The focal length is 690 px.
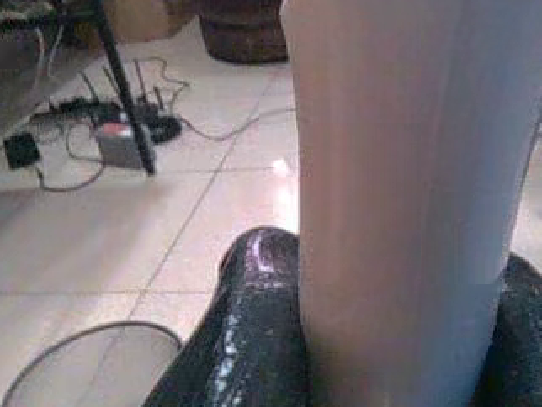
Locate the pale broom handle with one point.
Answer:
(389, 138)

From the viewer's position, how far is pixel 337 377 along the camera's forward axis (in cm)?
6.8

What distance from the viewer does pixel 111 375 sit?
91.4 centimetres

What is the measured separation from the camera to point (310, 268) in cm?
6.4

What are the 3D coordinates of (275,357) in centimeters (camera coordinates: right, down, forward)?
(0.0, 1.4, 6.4)

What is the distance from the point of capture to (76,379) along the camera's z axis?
897mm

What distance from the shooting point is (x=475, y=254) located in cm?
5.9

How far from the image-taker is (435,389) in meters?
0.066

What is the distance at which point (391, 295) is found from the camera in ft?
0.196

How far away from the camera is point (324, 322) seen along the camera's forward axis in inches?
2.58

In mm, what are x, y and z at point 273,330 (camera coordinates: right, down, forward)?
(0, 12, 67)
